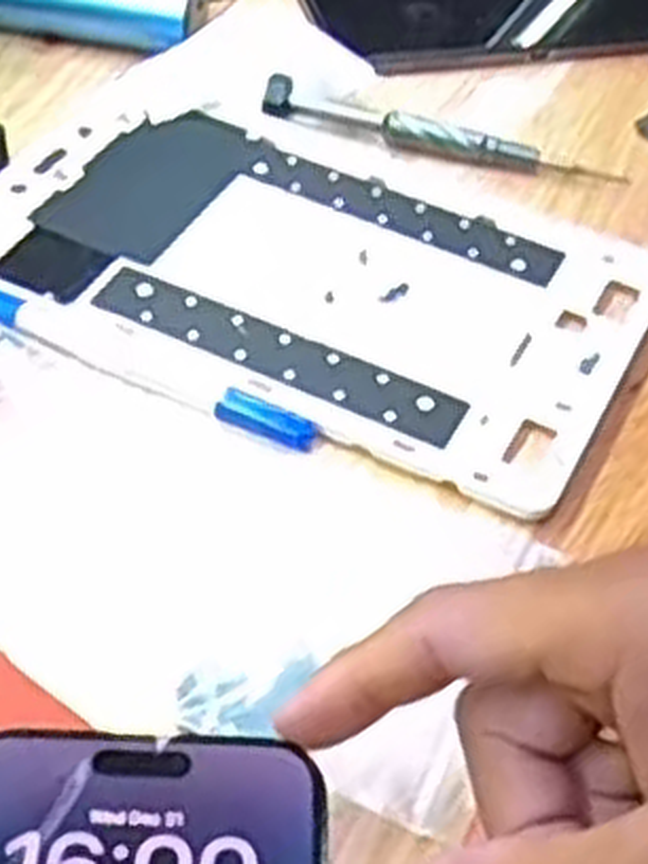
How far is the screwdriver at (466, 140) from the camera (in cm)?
47.1
